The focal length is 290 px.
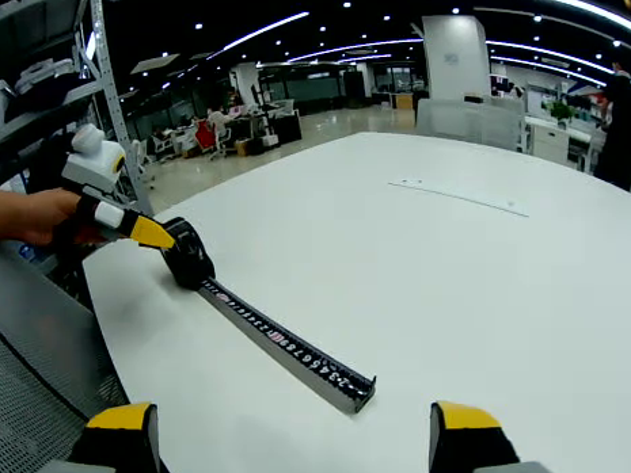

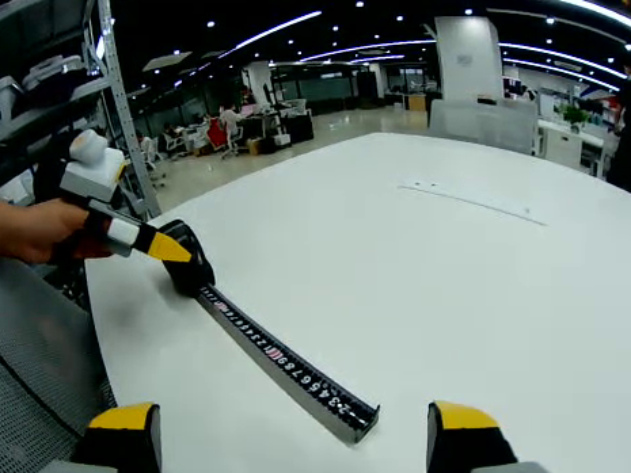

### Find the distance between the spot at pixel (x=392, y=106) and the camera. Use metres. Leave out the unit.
5.887

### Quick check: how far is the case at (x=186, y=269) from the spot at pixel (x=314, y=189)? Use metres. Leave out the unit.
0.353

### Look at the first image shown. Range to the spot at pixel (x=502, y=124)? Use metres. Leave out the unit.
0.926

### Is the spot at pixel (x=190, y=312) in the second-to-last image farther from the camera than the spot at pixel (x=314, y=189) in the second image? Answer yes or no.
no

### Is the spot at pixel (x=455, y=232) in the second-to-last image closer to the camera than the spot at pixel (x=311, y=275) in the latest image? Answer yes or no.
no

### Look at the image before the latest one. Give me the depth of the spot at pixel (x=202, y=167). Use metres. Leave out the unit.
4.357

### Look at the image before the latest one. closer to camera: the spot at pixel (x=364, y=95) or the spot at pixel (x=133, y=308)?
spot at pixel (x=133, y=308)

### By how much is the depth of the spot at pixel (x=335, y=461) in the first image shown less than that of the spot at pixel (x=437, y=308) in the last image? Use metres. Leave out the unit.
0.111

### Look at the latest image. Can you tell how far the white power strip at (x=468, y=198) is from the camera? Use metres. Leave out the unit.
0.483

